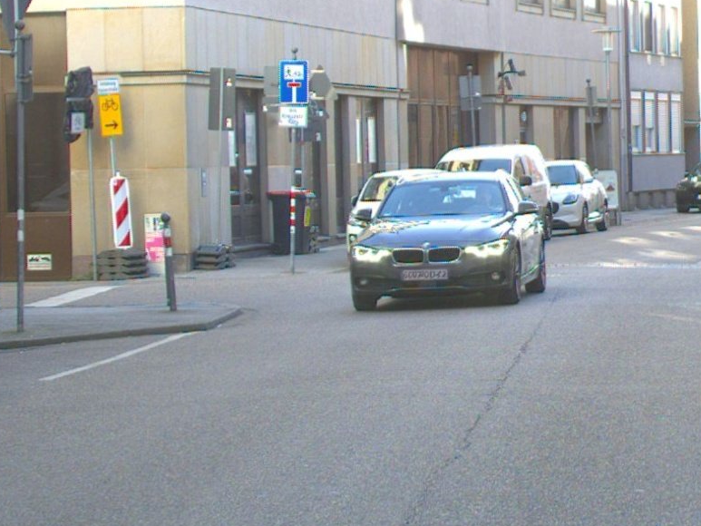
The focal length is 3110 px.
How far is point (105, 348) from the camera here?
27.7 meters

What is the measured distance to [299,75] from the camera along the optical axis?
46486 mm

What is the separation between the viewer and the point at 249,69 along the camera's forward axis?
4754cm

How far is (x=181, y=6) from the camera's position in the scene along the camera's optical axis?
47291mm

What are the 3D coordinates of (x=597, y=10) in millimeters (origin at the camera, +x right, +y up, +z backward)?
(6022, 6148, -75795)

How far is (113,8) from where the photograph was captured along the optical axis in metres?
47.5

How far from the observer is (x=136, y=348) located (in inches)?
1083

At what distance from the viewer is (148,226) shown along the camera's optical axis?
154 feet

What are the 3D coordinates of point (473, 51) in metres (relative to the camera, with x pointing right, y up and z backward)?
(2.67, 4.55, -67.27)

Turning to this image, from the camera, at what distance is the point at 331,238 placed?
51.8 m

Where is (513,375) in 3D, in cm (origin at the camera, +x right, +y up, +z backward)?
(117, -80, -2236)

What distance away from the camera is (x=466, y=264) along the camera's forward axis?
32.6 metres
